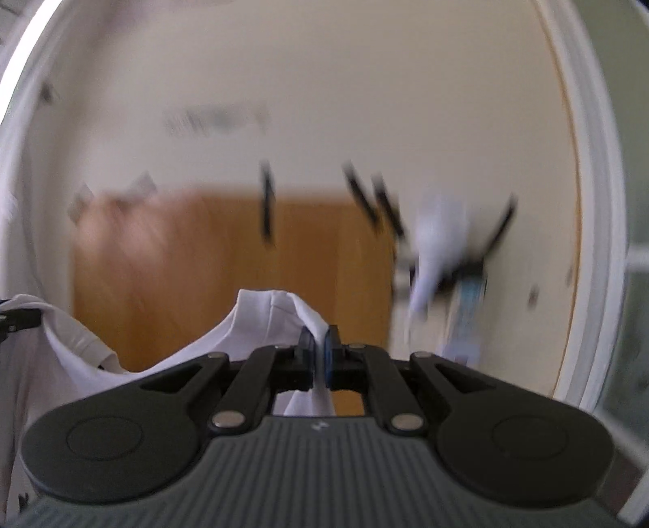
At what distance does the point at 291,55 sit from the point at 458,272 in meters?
0.533

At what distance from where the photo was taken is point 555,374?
1.345ft

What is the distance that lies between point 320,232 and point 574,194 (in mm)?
490

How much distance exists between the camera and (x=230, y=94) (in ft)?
1.786

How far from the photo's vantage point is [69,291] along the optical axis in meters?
0.601

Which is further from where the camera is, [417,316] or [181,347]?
[181,347]

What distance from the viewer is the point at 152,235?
0.548m

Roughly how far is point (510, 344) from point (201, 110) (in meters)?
0.758

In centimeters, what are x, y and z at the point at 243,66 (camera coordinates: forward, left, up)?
(54.1, 16.8, 42.9)

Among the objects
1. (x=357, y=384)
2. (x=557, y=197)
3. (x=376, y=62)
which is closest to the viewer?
(x=357, y=384)

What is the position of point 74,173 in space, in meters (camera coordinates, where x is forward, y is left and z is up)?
(0.622, 0.704, 0.257)

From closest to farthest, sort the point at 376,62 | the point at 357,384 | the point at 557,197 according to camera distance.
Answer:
the point at 357,384 → the point at 557,197 → the point at 376,62

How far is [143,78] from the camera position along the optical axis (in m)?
0.591

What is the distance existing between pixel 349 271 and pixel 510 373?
1.134ft

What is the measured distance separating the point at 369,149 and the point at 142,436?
20.27 inches

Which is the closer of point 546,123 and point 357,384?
point 357,384

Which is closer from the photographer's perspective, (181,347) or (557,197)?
(557,197)

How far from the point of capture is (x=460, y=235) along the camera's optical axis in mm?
447

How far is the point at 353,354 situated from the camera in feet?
0.316

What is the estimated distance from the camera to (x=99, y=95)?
620 mm

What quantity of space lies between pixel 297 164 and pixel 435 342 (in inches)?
15.12

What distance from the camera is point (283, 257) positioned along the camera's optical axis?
50.3cm

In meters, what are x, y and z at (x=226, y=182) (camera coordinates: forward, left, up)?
(0.536, 0.177, 0.153)
